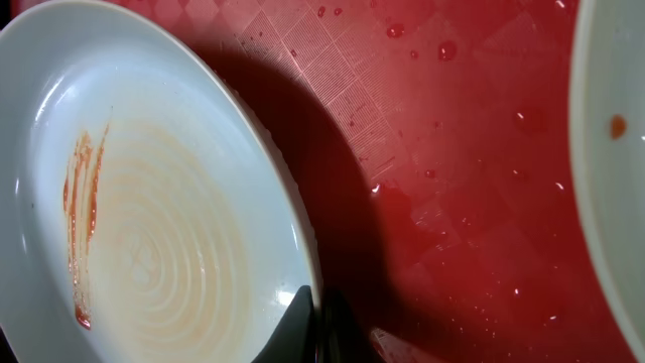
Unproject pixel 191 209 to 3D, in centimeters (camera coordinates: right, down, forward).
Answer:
(-4.5, 1.0, 11.4)

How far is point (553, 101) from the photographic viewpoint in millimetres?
68

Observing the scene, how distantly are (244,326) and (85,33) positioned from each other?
0.117 metres

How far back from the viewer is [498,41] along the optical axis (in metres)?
0.072

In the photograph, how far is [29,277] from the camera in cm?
16.6

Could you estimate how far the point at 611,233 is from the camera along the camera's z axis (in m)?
0.062

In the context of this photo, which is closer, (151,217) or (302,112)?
(302,112)

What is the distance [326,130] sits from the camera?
0.094m

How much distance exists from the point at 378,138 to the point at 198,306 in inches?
3.56

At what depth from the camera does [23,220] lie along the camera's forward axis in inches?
6.47

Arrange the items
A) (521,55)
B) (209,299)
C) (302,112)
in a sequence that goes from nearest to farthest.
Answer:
(521,55) → (302,112) → (209,299)

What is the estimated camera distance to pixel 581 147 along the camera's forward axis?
0.063m

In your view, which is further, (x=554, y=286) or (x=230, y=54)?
(x=230, y=54)

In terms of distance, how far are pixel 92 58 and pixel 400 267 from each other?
0.435 feet

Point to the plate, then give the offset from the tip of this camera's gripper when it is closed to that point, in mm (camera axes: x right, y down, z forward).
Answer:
[151,232], offset (-65, -15, 32)

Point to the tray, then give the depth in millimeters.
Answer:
[464, 151], 79 millimeters

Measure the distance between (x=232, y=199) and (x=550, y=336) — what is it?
0.302 ft

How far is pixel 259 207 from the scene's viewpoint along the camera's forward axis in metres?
0.100

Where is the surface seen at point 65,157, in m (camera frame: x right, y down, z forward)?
(-0.114, -0.010, 0.145)
